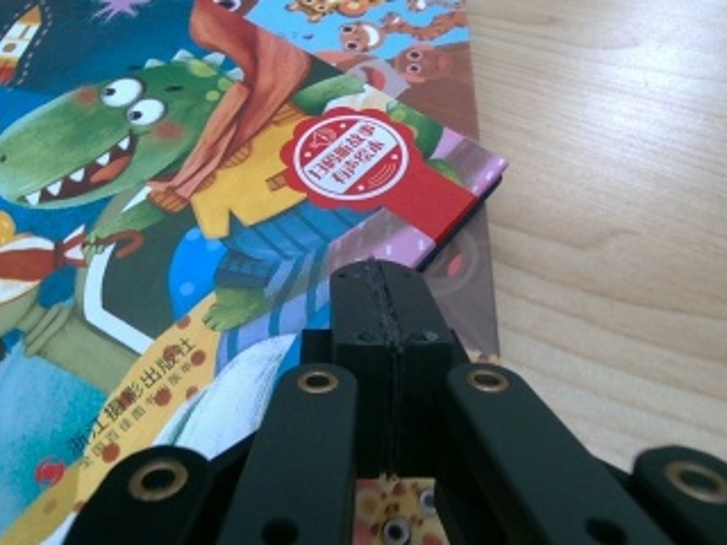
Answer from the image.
[INFO] farther from lens, the dinosaur cover at pixel (132, 148) or point (191, 48): Point (191, 48).
[INFO] point (262, 319) observed depth: 9.3 centimetres.
[INFO] sensor-to-point (430, 144) distance: 12.3 centimetres.
[INFO] closer to viewer point (64, 416) vs point (248, 216): Point (64, 416).
